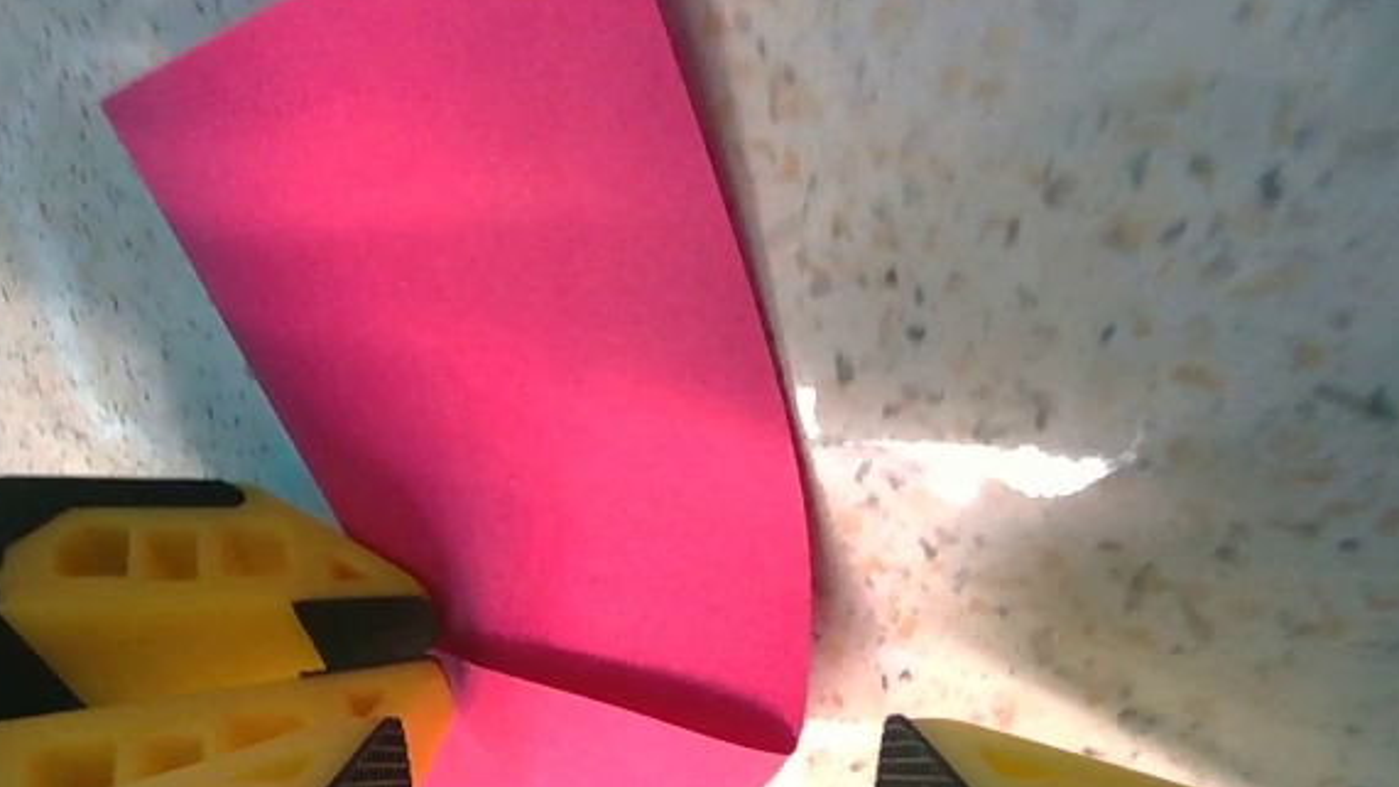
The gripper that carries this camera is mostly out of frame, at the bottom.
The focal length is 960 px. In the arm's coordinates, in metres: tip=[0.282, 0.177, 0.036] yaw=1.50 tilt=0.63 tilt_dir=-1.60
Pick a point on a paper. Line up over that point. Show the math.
Paper: pixel (427, 177)
Where the gripper would land: (787, 608)
Error right in the picture ~ -0.051 m
Error up in the picture ~ 0.044 m
Picture right, in the arm's axes = (cos(yaw), sin(yaw)) = (cos(1.50), sin(1.50)) = (0.071, 0.997)
Picture up, in the arm's axes = (-sin(yaw), cos(yaw)) = (-0.997, 0.071)
Move = error right * picture right + error up * picture up = -0.051 * (0.071, 0.997) + 0.044 * (-0.997, 0.071) = (-0.047, -0.048) m
Target = tip + move = (0.282, 0.177) + (-0.047, -0.048) = (0.235, 0.129) m
Length of the move = sqrt((-0.047)**2 + (-0.048)**2) = 0.067 m
Lined up before the move (within 0.02 m)? 0.067 >= 0.02, so no
